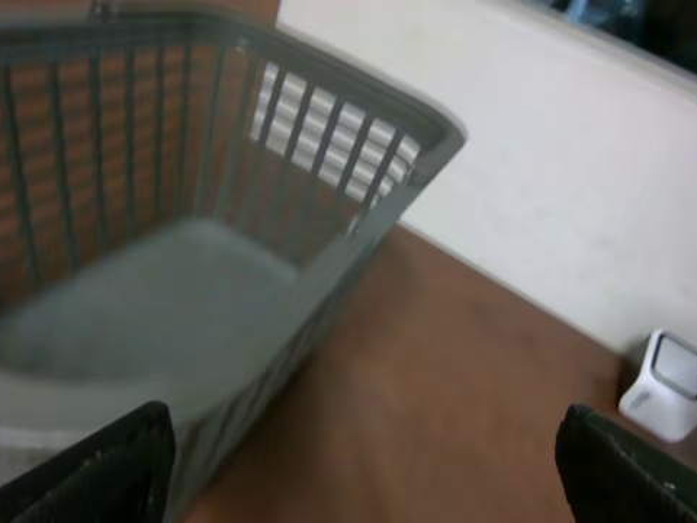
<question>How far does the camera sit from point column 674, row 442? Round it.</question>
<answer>60 cm</answer>
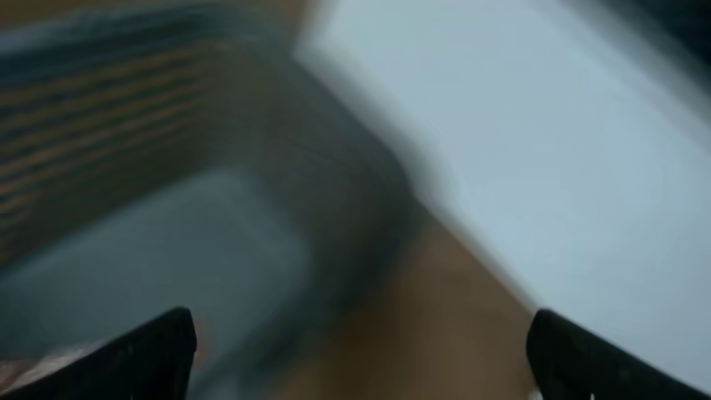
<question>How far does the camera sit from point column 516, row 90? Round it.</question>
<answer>50 cm</answer>
